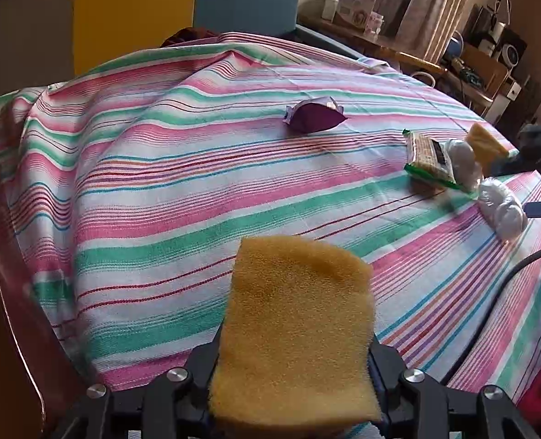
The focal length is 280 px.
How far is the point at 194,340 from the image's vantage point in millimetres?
117

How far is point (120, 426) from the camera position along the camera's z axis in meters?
0.057

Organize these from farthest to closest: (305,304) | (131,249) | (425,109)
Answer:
(425,109), (131,249), (305,304)

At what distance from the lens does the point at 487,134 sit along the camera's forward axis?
258 mm

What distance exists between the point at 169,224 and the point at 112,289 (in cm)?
5.5

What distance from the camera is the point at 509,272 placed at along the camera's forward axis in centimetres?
18.5

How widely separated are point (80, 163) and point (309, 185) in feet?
0.605

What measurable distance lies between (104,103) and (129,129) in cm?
10.1

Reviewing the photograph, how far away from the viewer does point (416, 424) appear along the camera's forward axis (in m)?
0.047

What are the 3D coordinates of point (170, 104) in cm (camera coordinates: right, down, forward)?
(-9.6, -11.1, 24.1)

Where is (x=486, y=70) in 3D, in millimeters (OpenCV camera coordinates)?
(1522, -1161, 1376)

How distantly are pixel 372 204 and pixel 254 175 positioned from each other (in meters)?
0.094

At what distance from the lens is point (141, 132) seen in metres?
0.205

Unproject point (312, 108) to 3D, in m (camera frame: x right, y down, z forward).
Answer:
(0.038, -0.108, 0.253)

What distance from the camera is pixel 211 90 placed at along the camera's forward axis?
0.300 metres

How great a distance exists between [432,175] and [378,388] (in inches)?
9.05

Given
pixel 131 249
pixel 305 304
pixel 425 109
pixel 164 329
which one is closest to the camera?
pixel 305 304

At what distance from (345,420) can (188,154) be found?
7.99 inches

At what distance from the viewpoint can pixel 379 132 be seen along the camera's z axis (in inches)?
12.27

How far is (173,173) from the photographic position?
0.634 ft

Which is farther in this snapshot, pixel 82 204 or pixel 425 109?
pixel 425 109

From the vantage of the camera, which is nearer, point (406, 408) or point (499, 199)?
point (406, 408)

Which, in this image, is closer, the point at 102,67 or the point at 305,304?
the point at 305,304
